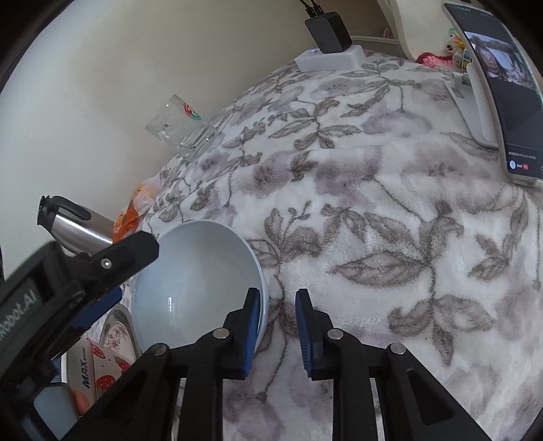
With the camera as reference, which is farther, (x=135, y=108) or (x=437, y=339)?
(x=135, y=108)

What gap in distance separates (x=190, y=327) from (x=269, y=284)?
0.074 meters

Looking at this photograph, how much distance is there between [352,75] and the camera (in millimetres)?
206

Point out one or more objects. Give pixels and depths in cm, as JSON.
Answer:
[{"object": "bowl", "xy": [200, 278], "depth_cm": 16.4}]

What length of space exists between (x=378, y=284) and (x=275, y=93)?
12.85 inches

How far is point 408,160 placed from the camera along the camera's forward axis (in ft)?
0.414

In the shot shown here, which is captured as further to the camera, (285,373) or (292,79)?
(292,79)

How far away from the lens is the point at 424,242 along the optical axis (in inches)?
4.09

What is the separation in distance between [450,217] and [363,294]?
0.254ft

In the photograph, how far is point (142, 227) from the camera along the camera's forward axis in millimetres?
341

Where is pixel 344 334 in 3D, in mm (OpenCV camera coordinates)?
(28, 39, 76)

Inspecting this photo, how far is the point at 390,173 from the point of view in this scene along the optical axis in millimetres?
132

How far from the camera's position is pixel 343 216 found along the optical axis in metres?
0.141

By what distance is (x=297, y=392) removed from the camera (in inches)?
4.40

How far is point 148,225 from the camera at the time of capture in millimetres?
323

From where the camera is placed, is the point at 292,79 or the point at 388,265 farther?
the point at 292,79

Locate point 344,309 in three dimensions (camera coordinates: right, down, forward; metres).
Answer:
(0.043, 0.044, 0.119)

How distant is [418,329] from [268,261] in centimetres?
11.8
